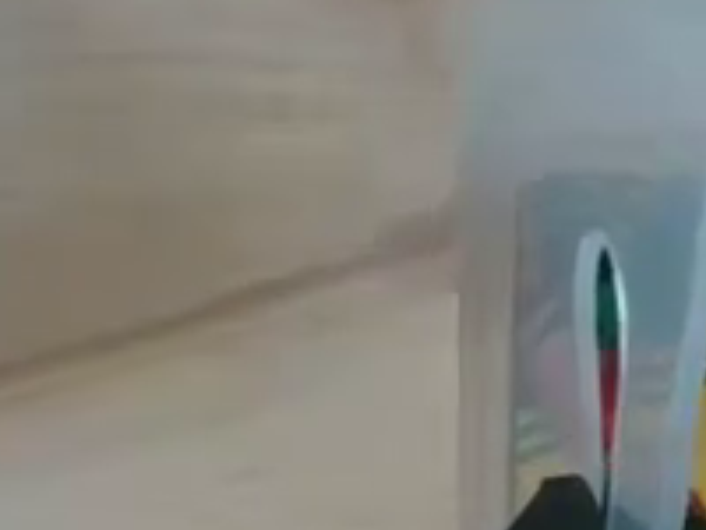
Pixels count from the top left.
Question: Need the farther of the surface at (231, 40) and the surface at (665, 489) from the camera.
Answer: The surface at (231, 40)

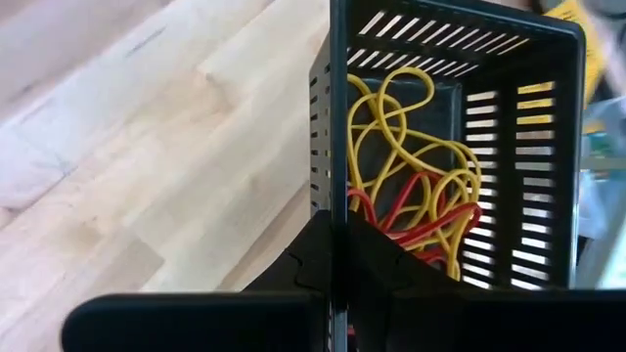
Question: Need the farther of the surface at (238, 206) and the surface at (596, 63) from the camera.
Answer: The surface at (596, 63)

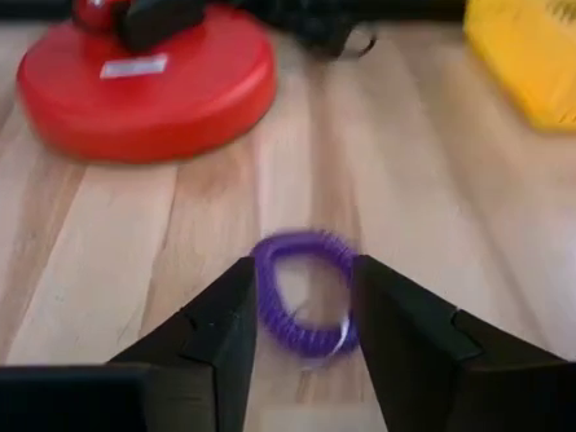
Question: Need the farther of the surface at (255, 389) and the surface at (273, 268) from the camera.
Answer: The surface at (273, 268)

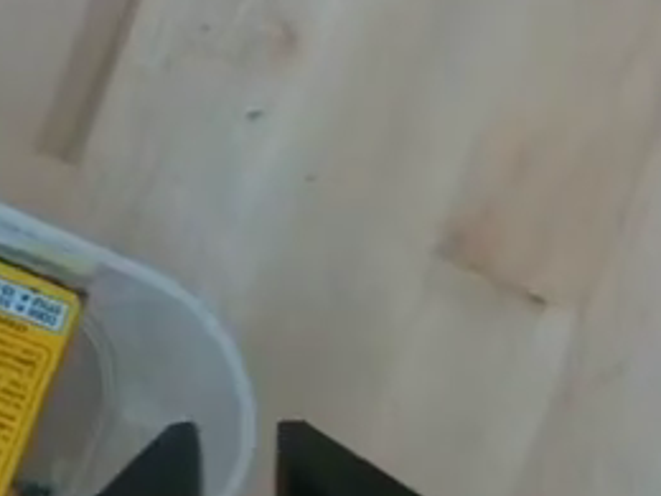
Question: Need the farther of the surface at (639, 466) and the surface at (258, 225) from the camera.
Answer: The surface at (639, 466)

